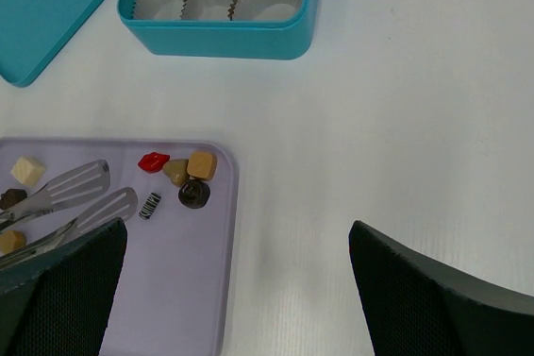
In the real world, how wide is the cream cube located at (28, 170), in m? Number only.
0.030
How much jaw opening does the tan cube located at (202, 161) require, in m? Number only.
0.025
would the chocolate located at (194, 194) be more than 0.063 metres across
no
